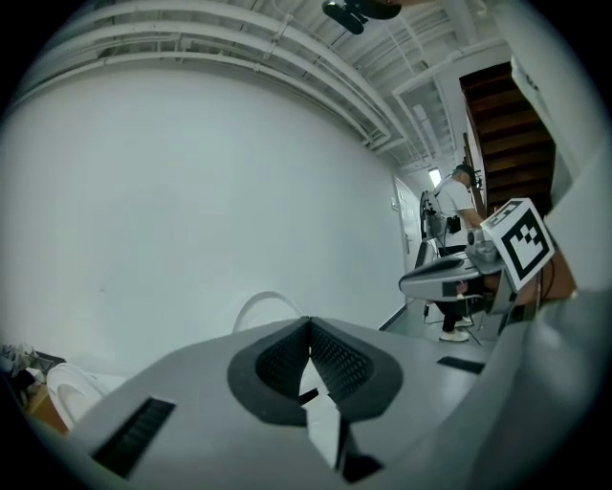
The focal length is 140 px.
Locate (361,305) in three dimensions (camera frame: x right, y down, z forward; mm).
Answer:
(450, 493, 1078)

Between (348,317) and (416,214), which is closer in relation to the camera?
(348,317)

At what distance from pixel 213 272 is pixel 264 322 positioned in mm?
300

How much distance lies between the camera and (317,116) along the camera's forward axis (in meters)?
1.09

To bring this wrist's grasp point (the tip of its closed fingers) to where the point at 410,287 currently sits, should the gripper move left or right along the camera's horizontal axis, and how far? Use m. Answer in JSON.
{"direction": "right", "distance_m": 0.113}

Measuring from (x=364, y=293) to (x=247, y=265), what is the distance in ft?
3.11

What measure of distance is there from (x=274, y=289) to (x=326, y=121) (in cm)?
155.9

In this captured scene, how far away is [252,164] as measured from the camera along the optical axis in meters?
0.69

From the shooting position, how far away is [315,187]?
0.93 meters

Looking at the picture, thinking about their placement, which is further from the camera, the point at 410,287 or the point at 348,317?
the point at 348,317

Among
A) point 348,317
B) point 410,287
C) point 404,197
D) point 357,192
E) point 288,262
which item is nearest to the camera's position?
point 410,287

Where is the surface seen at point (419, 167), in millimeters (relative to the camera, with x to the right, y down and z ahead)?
(2056, -1408, 2045)

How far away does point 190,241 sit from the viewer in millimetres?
489

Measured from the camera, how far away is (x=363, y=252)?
1.17m

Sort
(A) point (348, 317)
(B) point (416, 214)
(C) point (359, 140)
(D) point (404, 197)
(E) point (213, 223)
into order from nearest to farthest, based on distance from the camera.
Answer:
(E) point (213, 223) → (A) point (348, 317) → (C) point (359, 140) → (D) point (404, 197) → (B) point (416, 214)

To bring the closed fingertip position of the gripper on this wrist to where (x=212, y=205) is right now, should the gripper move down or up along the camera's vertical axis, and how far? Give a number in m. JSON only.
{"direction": "up", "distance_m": 0.228}

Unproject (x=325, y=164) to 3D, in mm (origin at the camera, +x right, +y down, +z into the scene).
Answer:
(149, -631, 1031)

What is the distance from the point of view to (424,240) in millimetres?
1092

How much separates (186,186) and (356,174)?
1343mm

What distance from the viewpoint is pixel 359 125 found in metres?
1.22

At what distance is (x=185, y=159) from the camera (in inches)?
19.14

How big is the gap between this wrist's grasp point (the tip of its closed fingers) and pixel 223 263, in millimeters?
572

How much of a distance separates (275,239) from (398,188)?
2.29 meters

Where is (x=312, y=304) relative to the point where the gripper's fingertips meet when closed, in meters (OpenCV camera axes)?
(0.025, 0.290, 0.681)

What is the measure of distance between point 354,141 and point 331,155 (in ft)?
2.11

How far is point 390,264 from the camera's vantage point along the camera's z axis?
1481 mm

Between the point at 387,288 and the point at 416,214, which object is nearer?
the point at 387,288
